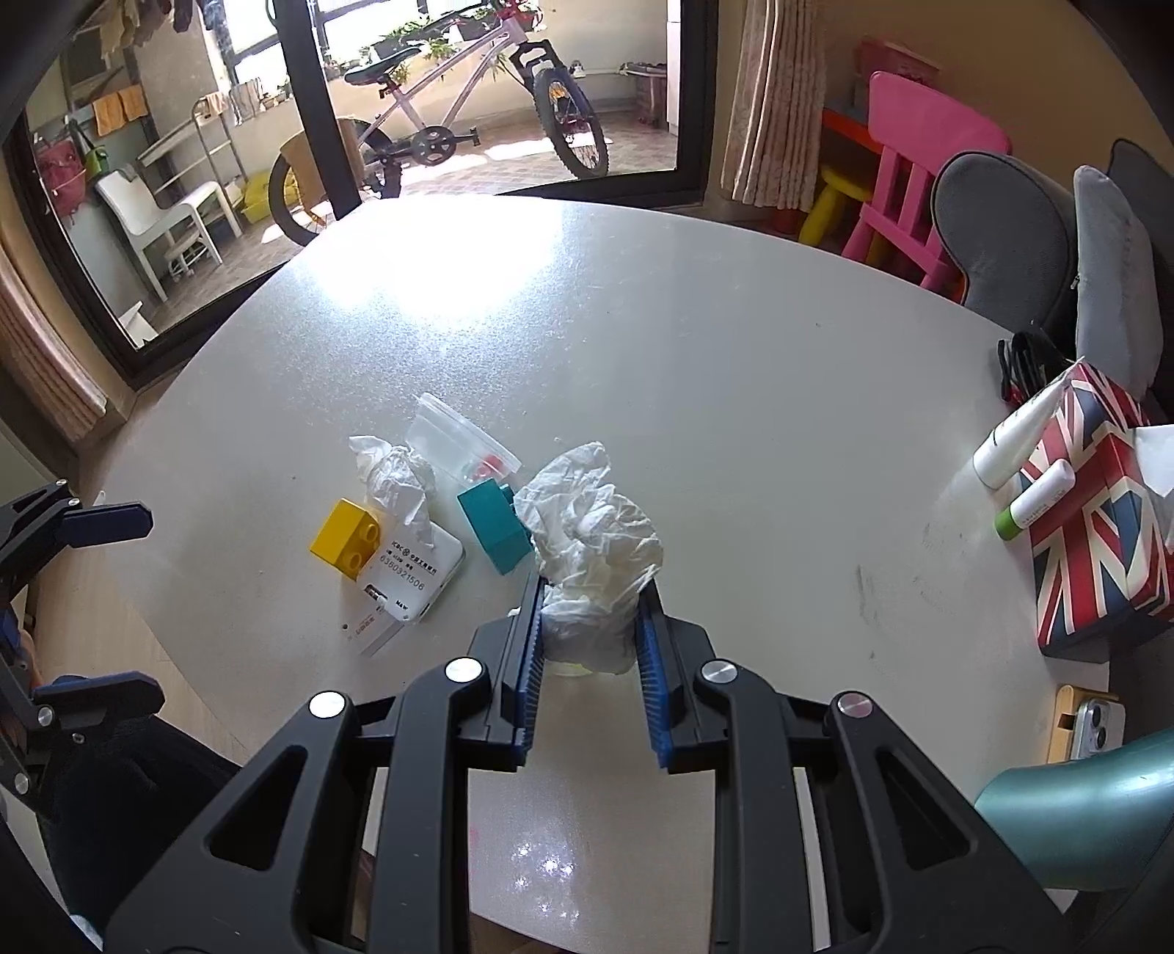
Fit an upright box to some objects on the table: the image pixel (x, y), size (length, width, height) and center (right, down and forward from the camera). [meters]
1. yellow toy block: [350, 536], [0.031, 0.025, 0.032], [-0.114, 0.035, 0.203] m

